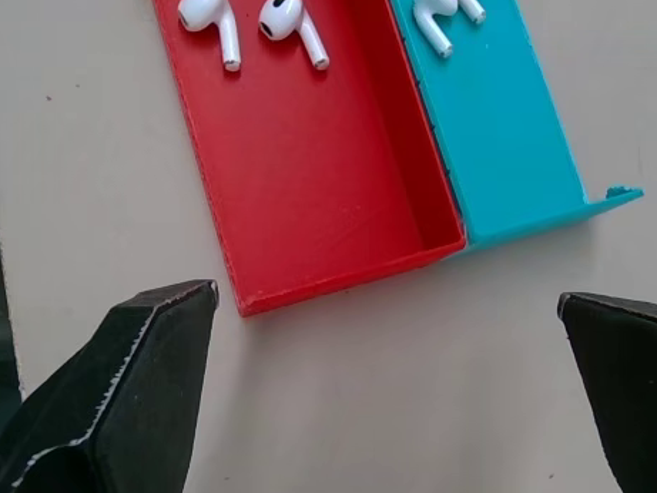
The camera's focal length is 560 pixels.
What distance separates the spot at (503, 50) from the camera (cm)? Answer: 22.5 centimeters.
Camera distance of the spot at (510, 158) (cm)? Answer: 21.4 centimeters.
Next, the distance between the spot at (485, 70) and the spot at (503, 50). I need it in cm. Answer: 1.3 centimeters.
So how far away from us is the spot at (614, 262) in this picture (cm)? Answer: 21.4 centimeters.
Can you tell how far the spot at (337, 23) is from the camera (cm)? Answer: 21.4 centimeters.
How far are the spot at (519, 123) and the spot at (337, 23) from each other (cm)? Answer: 7.9 centimeters.
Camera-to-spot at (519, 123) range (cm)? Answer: 21.9 centimeters.
